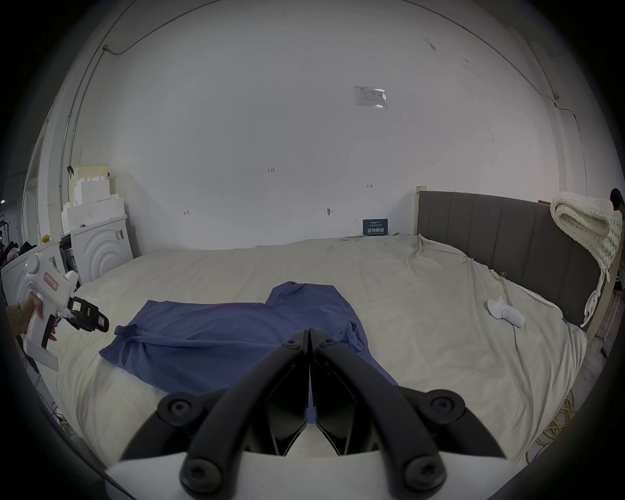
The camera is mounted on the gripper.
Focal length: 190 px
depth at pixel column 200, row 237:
113.5 centimetres
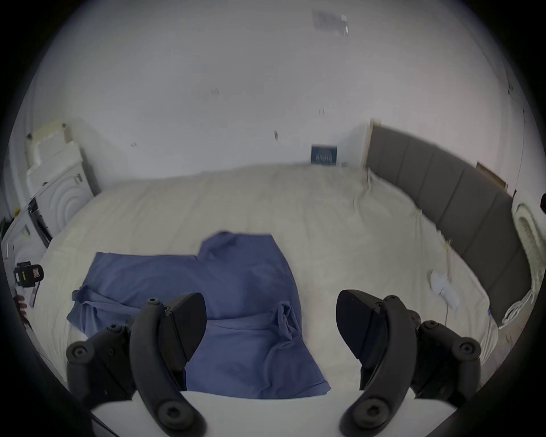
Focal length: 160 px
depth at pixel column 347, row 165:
94.2 centimetres
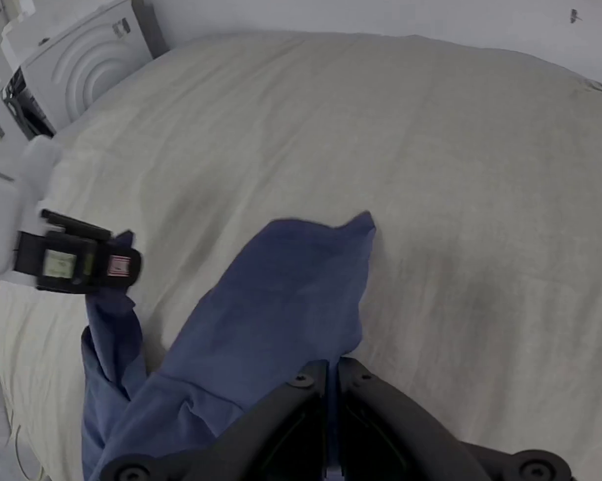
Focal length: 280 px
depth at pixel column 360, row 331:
21.0 centimetres
